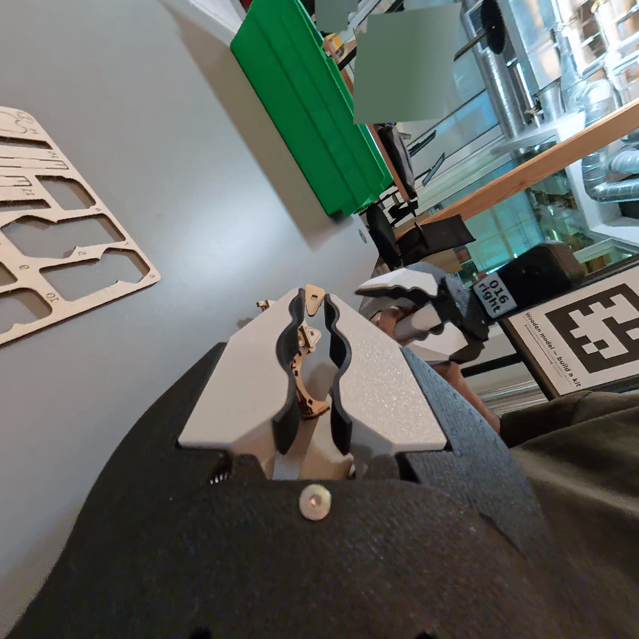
The spot at pixel (330, 204) is less than 30 cm from camera, true? (Y/N)
N
What is the Euclidean distance between the spot at pixel (6, 261) and the spot at pixel (203, 158)?
17.1 cm
What's the distance from my viewpoint to the spot at pixel (200, 53)?
29.5 cm
Figure out the depth difference between the spot at pixel (203, 158) and the closer spot at pixel (154, 185)
5.4 cm
the depth at the spot at pixel (6, 261)?
9.5 cm
Work out how far the spot at pixel (310, 409) is from the camera's viewpoint.
19.5 cm
Give me the range from the camera to the spot at pixel (289, 301).
11.9 cm
